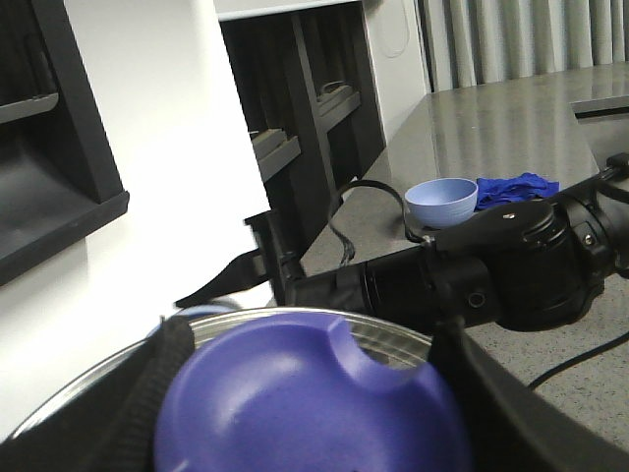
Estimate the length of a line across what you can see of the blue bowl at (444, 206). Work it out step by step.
Real span: about 13.0 cm
Edges: (410, 211), (477, 194)
Apparent span = sqrt((477 - 410)^2 + (211 - 194)^2) = 69 px
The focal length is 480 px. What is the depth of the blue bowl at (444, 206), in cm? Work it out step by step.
Depth = focal length * real span / apparent span = 480 * 13.0 / 69 = 90.4 cm
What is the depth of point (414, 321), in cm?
29.8
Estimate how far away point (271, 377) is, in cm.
10.8
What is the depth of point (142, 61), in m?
0.608
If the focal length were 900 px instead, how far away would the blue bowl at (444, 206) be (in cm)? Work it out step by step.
Depth = focal length * real span / apparent span = 900 * 13.0 / 69 = 169.6 cm
